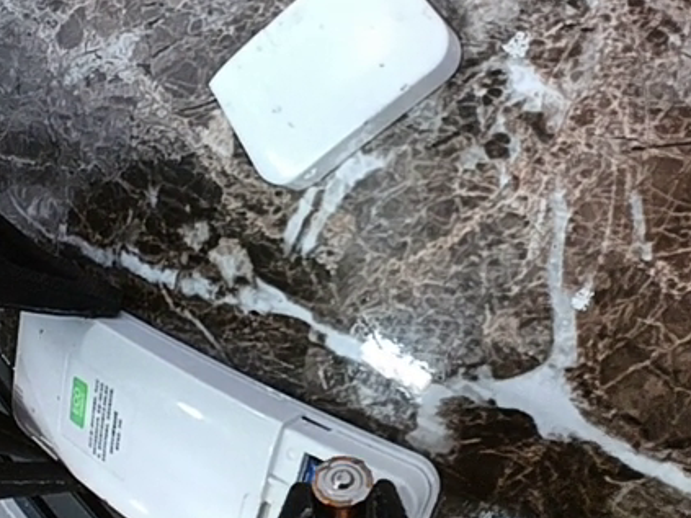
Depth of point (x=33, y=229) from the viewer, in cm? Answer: 18.2 centimetres.
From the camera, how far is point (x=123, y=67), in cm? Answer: 16.0 centimetres.
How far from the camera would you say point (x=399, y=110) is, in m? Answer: 0.119 metres.
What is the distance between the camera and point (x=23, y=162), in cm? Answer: 18.5 centimetres.
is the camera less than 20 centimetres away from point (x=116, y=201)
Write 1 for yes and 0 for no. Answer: 1
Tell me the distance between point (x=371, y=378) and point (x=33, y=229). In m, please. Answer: 0.137 metres.
